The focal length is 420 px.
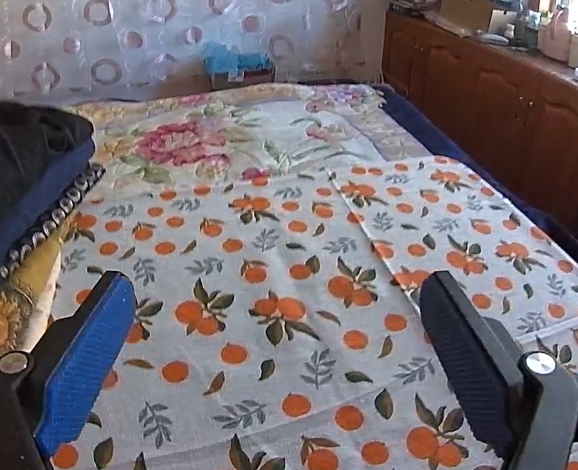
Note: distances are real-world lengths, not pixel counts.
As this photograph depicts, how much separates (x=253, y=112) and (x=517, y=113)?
1087 mm

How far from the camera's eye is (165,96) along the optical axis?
6.829 feet

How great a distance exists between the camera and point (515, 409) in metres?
0.066

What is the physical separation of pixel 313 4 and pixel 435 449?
7.369ft

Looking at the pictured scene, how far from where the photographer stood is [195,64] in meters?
2.043

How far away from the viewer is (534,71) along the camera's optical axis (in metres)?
1.354

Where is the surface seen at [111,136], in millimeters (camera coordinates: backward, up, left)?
(-1168, 289, 545)

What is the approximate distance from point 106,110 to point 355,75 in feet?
5.061

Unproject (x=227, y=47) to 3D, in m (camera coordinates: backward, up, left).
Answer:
(-2.044, 0.987, 0.326)

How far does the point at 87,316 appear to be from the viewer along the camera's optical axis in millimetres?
88

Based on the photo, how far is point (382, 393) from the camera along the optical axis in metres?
0.294

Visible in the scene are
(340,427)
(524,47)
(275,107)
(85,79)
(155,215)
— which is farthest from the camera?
(85,79)

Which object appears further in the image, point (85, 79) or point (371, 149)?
point (85, 79)

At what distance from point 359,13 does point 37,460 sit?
2.473 m

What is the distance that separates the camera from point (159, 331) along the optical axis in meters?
0.328

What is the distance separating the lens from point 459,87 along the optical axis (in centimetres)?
178.6

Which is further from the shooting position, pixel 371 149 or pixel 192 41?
pixel 192 41

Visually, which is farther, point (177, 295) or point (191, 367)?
point (177, 295)

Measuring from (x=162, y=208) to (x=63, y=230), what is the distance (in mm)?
129

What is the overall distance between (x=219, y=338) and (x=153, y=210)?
7.85 inches

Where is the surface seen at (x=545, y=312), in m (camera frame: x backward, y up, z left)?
(-0.362, -0.087, -0.257)

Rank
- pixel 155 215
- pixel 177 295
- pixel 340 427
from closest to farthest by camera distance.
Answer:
1. pixel 340 427
2. pixel 177 295
3. pixel 155 215

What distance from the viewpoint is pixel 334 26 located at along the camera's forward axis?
6.959ft
